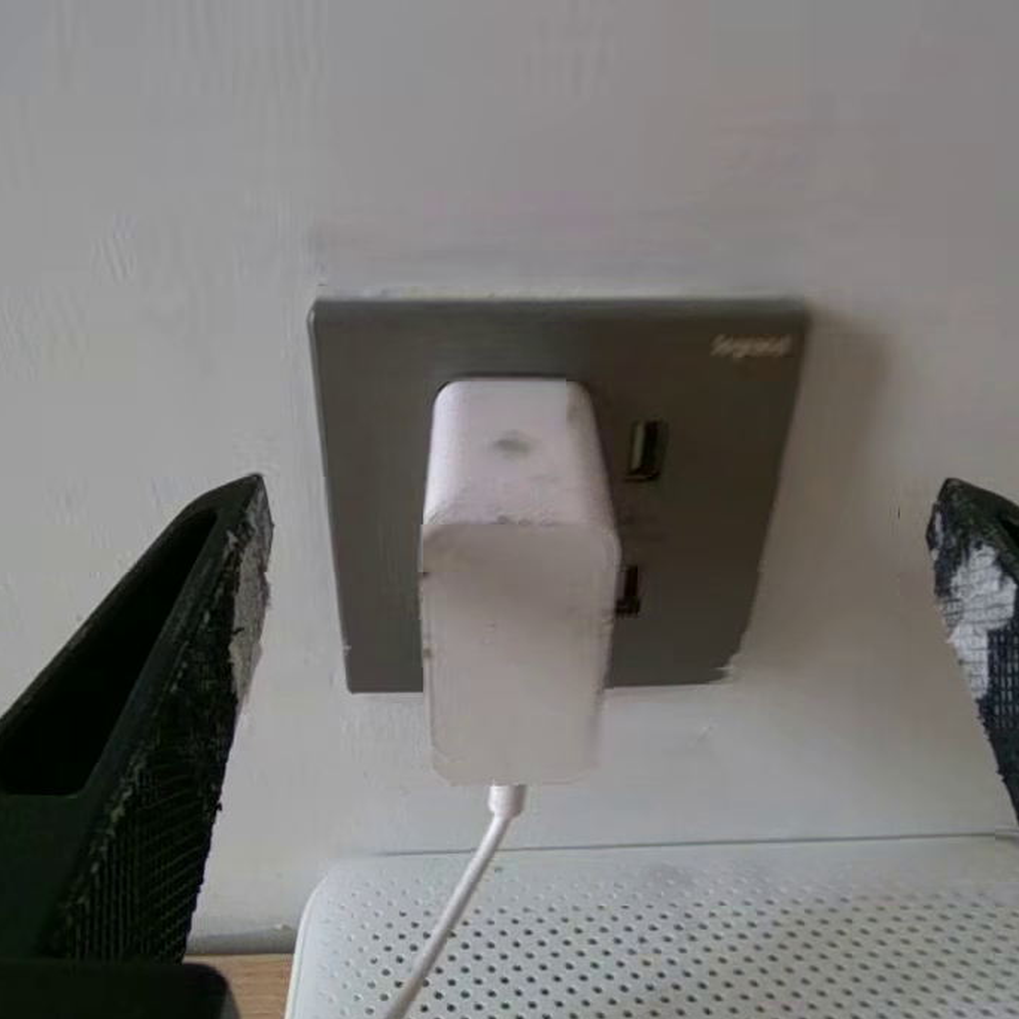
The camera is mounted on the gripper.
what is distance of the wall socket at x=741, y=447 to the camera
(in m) Approximately 0.179m.
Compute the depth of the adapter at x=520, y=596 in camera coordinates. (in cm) Approximately 13.9cm.
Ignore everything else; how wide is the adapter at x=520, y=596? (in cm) Approximately 2.8cm.
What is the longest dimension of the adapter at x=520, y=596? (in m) Approximately 0.067m.
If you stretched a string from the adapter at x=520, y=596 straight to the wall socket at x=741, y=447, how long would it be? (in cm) Approximately 6.2cm.
